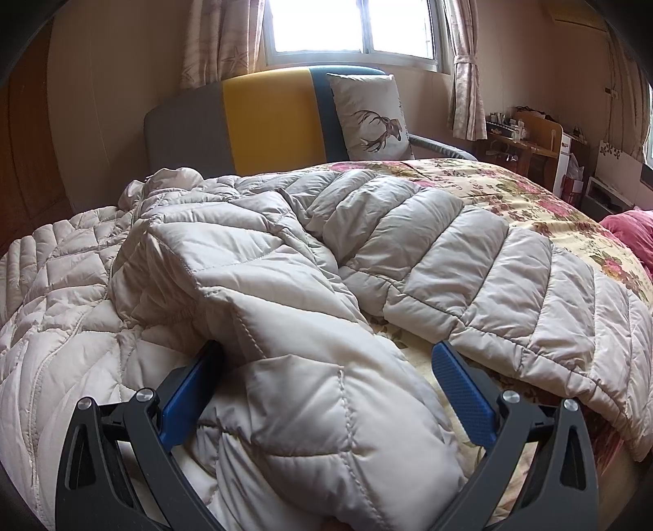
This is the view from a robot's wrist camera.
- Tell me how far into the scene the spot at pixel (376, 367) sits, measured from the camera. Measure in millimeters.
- 91 mm
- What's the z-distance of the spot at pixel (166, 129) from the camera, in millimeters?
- 785 mm
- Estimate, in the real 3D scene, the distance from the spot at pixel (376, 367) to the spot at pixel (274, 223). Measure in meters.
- 0.139 m
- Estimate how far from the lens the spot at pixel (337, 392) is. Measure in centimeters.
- 7.8 cm
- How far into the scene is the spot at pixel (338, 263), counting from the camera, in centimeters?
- 19.6 cm
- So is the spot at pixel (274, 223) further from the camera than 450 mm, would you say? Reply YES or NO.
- NO
